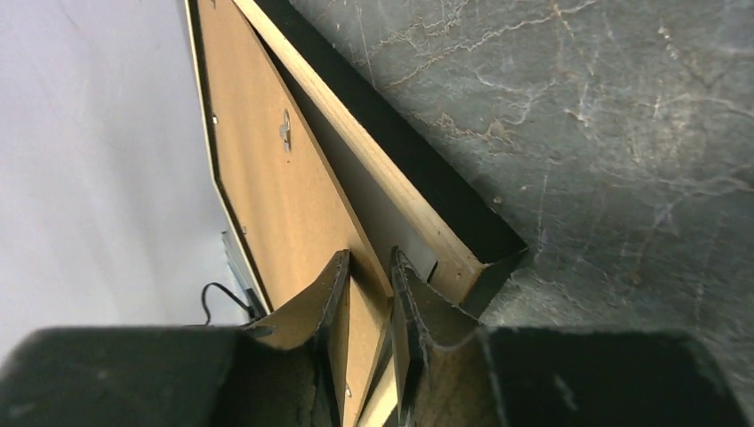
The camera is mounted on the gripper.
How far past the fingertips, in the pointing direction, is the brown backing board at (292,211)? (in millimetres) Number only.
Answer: 76
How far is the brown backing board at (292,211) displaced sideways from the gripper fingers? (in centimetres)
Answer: 5.2 to the left
